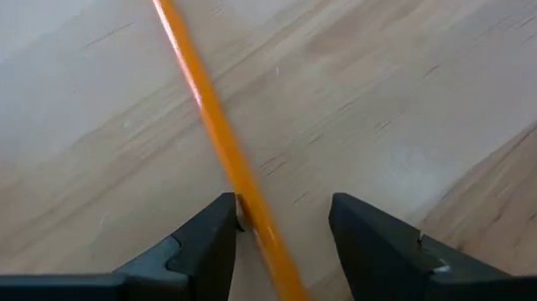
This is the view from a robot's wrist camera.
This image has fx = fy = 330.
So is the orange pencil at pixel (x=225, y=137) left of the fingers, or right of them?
To center on the orange pencil at pixel (x=225, y=137), the arm must translate left.

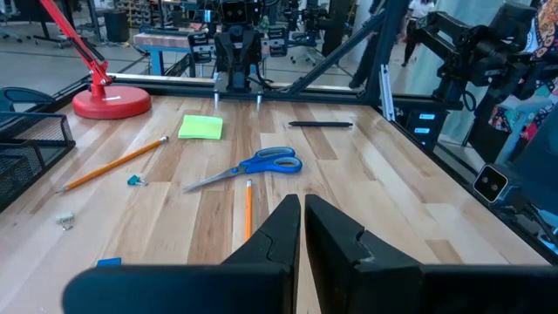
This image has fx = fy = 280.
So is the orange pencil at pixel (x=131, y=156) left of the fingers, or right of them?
To center on the orange pencil at pixel (x=131, y=156), the arm must translate left.

